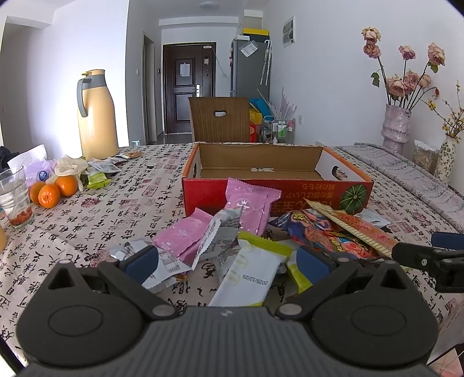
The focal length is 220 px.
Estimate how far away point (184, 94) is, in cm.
436.0
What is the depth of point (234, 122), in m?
1.305
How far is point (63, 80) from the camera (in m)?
2.032
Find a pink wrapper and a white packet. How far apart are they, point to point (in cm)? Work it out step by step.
Pink wrapper: pixel (255, 200), depth ≈ 28.8 cm
White packet: pixel (245, 286), depth ≈ 17.6 cm
Offset across the image ≈ 7.4 cm
Depth offset = 28.8 − 17.6 = 11.2 cm
Total distance = √(offset across the image² + depth offset²) = √(7.4² + 11.2²) = 13.4 cm
